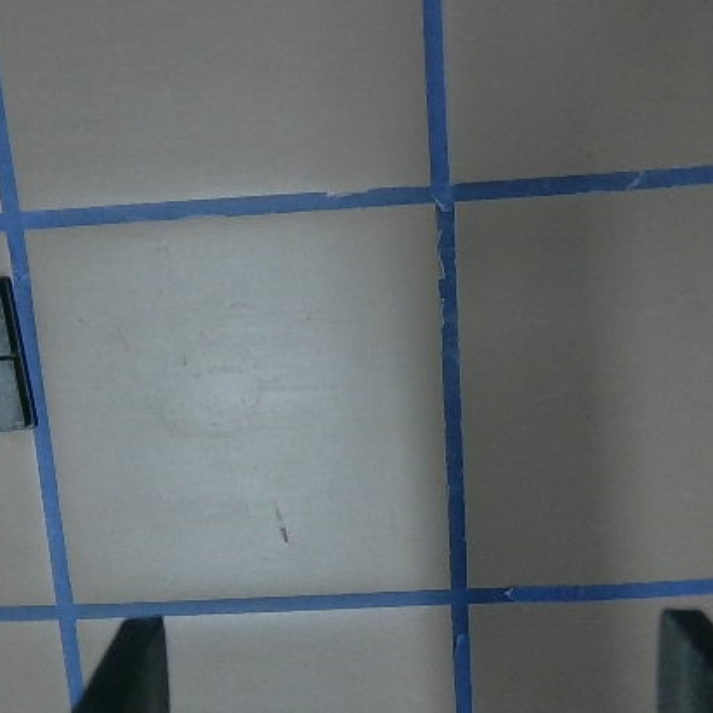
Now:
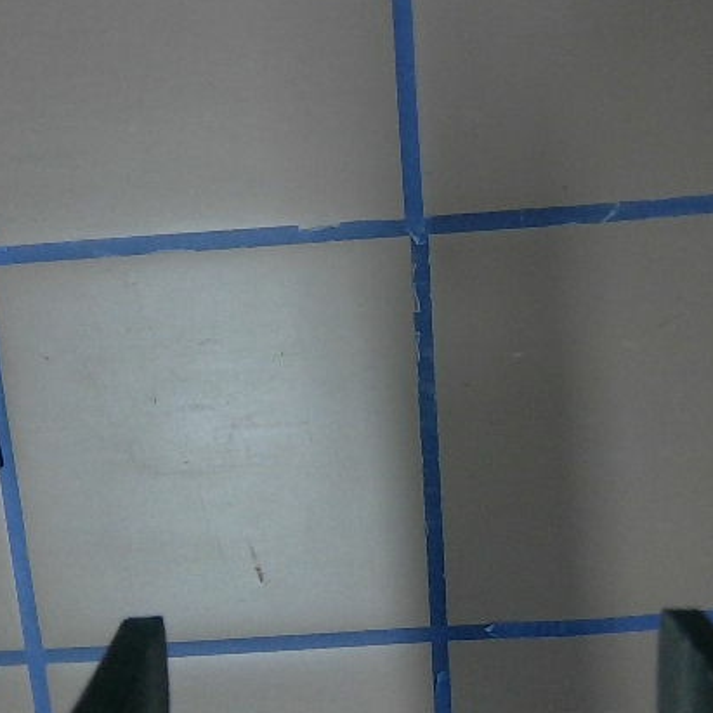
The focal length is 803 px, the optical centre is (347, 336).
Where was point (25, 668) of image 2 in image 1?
[55, 623]
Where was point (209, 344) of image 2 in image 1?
[238, 308]
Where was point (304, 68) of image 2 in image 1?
[334, 37]
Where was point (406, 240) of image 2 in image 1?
[432, 206]
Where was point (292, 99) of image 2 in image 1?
[322, 68]
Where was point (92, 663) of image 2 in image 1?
[121, 619]
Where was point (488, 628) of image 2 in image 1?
[508, 592]
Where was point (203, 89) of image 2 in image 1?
[236, 57]
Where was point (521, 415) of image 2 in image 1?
[543, 381]
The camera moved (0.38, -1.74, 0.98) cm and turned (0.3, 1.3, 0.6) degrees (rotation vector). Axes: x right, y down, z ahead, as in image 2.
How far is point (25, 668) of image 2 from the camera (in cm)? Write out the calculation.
Same point in image 1: (55, 623)
Lens distortion: small
Corrected for the turn = (55, 623) rotated by (-0.3, -1.3, -0.6) degrees = (37, 633)
Parallax in y = 633 − 668 = -35 px
Pixels from centre = 633 − 336 = 297 px
Depth = (focal length × move down − pixels from centre × move ahead) / parallax = (803 × (-1.74) − 297 × 0.98) / (-35) = (-1397.22 − 291.06) / (-35) = -1688.28 / (-35) = 48.2 cm
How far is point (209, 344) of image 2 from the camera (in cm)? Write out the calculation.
Same point in image 1: (238, 308)
Lens distortion: small
Corrected for the turn = (238, 308) rotated by (-0.3, -1.3, -0.6) degrees = (219, 313)
Parallax in y = 313 − 344 = -31 px
Pixels from centre = 313 − 336 = -23 px
Depth = (focal length × move down − pixels from centre × move ahead) / parallax = (803 × (-1.74) − (-23) × 0.98) / (-31) = (-1397.22 − (-22.54)) / (-31) = -1374.68 / (-31) = 44.3 cm
